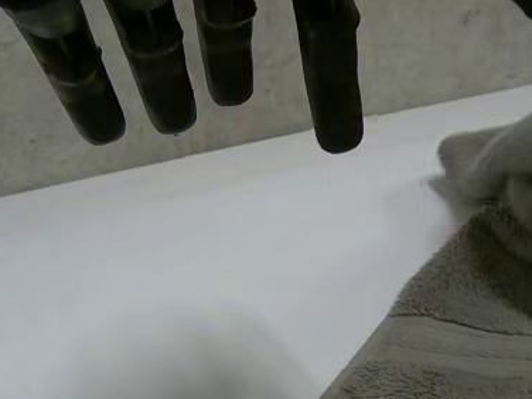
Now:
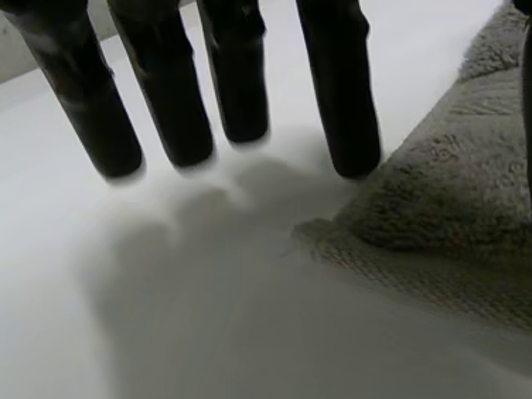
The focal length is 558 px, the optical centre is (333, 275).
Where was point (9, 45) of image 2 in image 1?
[139, 142]
